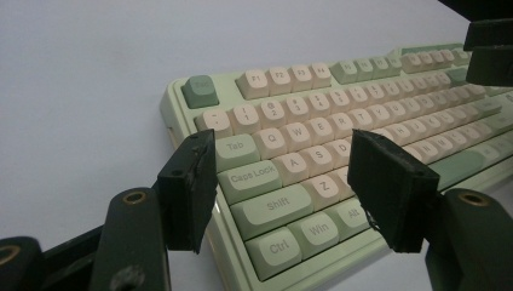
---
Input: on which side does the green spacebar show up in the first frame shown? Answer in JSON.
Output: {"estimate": "right"}
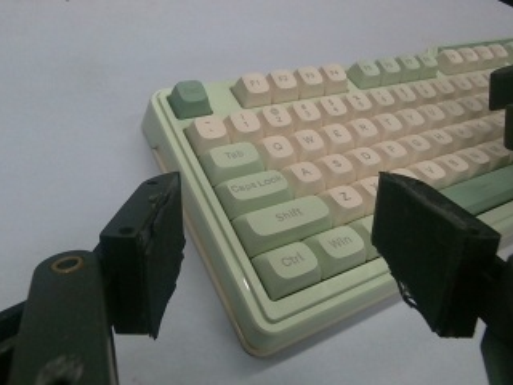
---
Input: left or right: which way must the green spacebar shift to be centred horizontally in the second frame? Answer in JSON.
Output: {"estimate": "left"}
